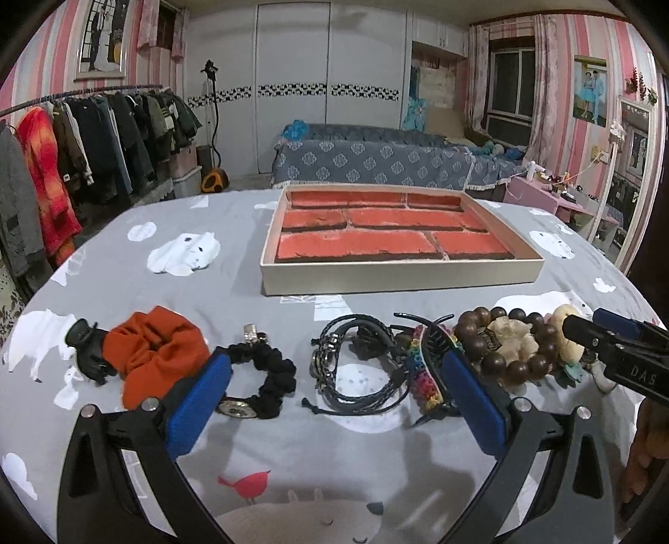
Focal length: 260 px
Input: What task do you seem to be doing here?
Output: I seem to be picking up bracelets and other small accessories, probably to sort them or put them in the shallow box.
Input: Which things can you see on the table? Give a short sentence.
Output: On the table are a shallow box with a brick pattern inside, an orange fabric piece, a black band, some dark cord bracelets, a colourful band and a bunch of brown beads.
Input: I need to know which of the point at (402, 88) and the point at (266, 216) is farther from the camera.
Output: point at (402, 88)
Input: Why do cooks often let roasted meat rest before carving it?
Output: Resting helps the meat hold on to its juices, so less runs out when it is cut.
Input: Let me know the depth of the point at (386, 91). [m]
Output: 2.730
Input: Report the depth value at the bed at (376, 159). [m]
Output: 1.406
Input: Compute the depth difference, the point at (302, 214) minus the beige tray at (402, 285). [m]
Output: 0.142
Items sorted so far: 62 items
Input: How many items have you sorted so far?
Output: 62 items.
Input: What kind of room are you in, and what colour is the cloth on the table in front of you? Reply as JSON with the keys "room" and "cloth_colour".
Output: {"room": "bedroom", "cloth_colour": "grey"}
